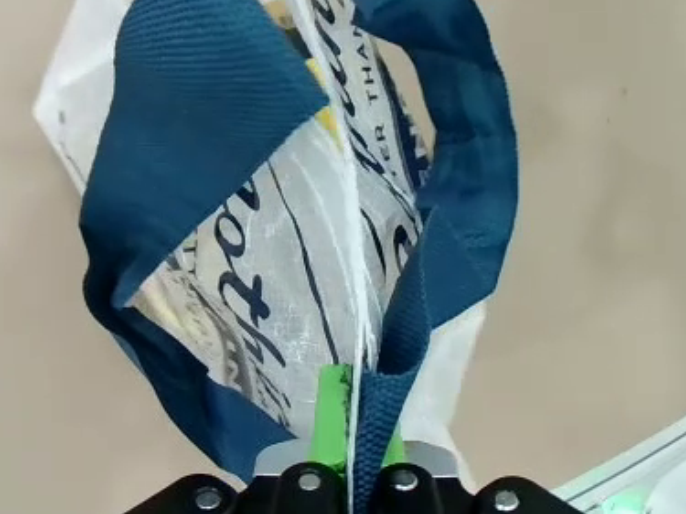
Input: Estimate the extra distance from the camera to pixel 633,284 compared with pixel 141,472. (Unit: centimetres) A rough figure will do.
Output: 8 centimetres
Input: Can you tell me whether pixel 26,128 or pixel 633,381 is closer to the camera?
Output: pixel 26,128
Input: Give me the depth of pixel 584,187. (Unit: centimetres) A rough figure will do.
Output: 46 centimetres
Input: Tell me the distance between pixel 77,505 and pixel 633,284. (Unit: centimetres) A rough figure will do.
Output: 45 centimetres
